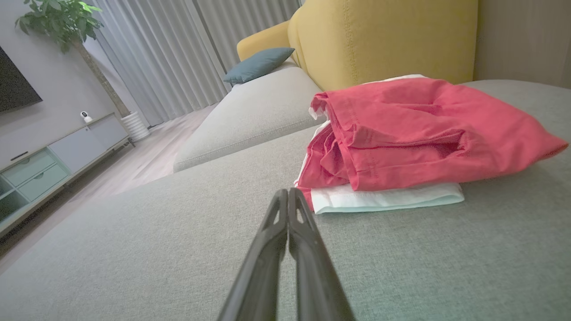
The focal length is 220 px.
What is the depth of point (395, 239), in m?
0.177
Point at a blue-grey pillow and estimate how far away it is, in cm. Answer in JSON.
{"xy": [258, 64], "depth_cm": 158.6}
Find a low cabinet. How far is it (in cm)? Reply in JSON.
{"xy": [53, 155], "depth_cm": 191.3}
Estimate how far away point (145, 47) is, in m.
3.272
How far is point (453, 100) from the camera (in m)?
0.223
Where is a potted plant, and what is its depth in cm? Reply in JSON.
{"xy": [57, 19], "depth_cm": 233.1}
